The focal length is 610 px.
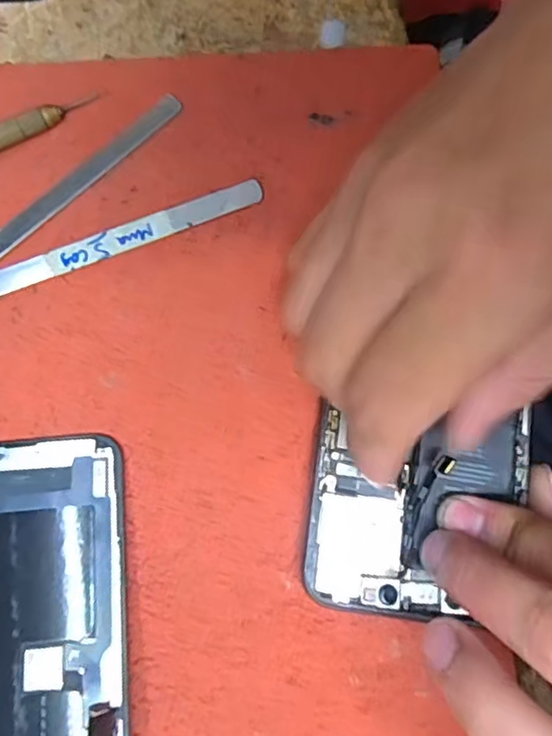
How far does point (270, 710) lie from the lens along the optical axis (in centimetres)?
20.9

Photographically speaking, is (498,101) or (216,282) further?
(216,282)

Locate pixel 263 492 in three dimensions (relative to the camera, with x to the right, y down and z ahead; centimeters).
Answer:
(-0.5, 4.2, 21.5)

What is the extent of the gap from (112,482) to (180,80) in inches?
5.92

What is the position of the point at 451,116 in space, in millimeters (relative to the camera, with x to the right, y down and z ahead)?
(41, -59, 141)

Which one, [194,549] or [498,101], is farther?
[194,549]

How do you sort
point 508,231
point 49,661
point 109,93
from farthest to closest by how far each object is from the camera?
point 109,93, point 49,661, point 508,231

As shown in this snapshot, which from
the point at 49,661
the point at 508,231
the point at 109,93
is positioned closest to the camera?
the point at 508,231

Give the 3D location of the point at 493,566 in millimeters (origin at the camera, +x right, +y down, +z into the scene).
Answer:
(60, 54, 180)

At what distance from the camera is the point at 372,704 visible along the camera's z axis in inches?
8.28

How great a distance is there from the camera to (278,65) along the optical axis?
22.7 cm

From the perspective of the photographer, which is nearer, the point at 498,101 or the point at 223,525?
the point at 498,101

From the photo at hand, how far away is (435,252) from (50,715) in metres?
0.176

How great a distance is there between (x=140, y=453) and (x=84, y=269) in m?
0.069

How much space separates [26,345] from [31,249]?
3.5 centimetres

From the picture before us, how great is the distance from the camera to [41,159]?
219mm

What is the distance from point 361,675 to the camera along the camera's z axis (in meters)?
0.211

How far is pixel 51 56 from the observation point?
0.229 m

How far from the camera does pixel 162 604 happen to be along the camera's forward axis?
0.209 metres

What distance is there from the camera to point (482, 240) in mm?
122

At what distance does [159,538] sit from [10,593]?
4.9cm

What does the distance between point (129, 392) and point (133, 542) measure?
50 millimetres

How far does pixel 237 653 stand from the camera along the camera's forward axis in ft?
0.688
